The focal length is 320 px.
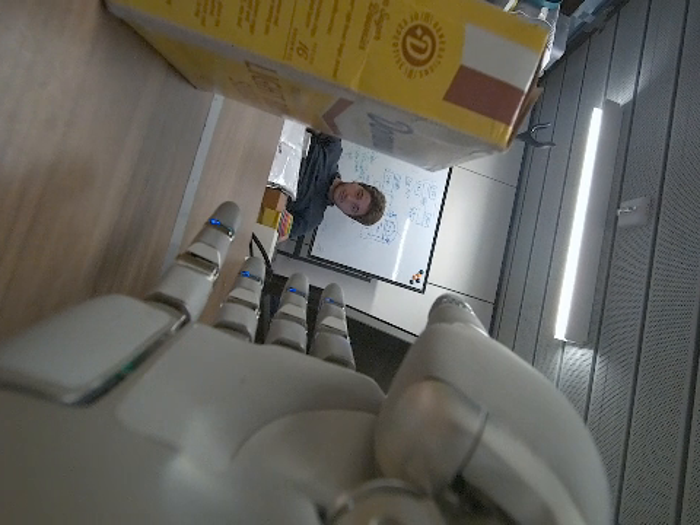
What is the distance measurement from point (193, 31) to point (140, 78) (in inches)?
1.80

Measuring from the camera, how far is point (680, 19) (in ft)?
5.314

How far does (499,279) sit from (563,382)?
864 mm

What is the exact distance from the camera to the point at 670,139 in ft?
4.907

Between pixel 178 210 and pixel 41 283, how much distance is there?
10.7 cm

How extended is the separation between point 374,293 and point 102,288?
217.3 centimetres

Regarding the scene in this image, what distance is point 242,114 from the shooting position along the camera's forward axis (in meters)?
0.304

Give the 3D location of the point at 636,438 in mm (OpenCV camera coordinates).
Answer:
(1161, 659, 1301)

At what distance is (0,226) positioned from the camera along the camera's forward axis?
101 mm

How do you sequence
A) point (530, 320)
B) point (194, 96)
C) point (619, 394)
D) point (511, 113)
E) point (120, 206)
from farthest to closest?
point (530, 320) → point (619, 394) → point (194, 96) → point (120, 206) → point (511, 113)

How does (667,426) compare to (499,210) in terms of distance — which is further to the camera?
(499,210)

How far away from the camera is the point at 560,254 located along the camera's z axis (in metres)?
1.928

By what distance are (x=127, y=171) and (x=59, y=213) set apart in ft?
0.136

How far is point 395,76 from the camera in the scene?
0.420 feet

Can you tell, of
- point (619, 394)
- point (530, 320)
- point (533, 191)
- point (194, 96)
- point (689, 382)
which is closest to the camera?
point (194, 96)

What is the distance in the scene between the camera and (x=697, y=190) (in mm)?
1329

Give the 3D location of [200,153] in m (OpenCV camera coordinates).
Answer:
(-0.107, -0.072, 0.233)

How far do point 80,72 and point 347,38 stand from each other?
0.317 ft

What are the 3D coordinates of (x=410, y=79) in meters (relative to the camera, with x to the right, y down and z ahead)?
(0.024, -0.066, 0.129)

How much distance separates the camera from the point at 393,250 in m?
2.068

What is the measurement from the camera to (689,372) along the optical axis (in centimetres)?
119.8

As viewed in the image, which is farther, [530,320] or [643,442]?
[530,320]

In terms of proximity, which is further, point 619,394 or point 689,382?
point 619,394
